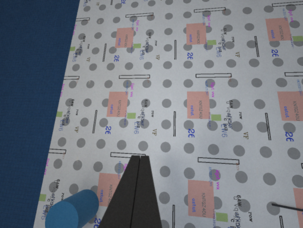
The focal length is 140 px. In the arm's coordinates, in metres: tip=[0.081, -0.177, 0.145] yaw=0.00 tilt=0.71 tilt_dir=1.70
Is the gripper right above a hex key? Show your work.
Hex key: at (287, 207)
Spot straight below the gripper: (155, 154)
Error right in the image ~ 0.195 m
Error up in the image ~ -0.067 m
Image right, in the arm's axes = (cos(yaw), sin(yaw)) = (cos(0.00), sin(0.00)) = (1.000, 0.000)
Image up, in the arm's axes = (-sin(yaw), cos(yaw)) = (0.000, 1.000)
Move = error right * image right + error up * image up = 0.195 * (1.000, 0.000) + (-0.067) * (0.000, 1.000) = (0.195, -0.067) m
Goal = tip + move = (0.081, -0.177) + (0.195, -0.067) = (0.276, -0.244) m
Distance to move = sqrt(0.195**2 + (-0.067)**2) = 0.206 m
Lined up (within 0.02 m)? 0.206 >= 0.02, so no
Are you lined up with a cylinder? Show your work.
Cylinder: at (73, 211)
Spot straight below the gripper: (155, 154)
Error right in the image ~ -0.103 m
Error up in the image ~ -0.075 m
Image right, in the arm's axes = (cos(yaw), sin(yaw)) = (cos(0.00), sin(0.00)) = (1.000, 0.000)
Image up, in the arm's axes = (-sin(yaw), cos(yaw)) = (0.000, 1.000)
Move = error right * image right + error up * image up = -0.103 * (1.000, 0.000) + (-0.075) * (0.000, 1.000) = (-0.103, -0.075) m
Goal = tip + move = (0.081, -0.177) + (-0.103, -0.075) = (-0.022, -0.252) m
Distance to move = sqrt((-0.103)**2 + (-0.075)**2) = 0.127 m
Lined up (within 0.02 m)? 0.127 >= 0.02, so no
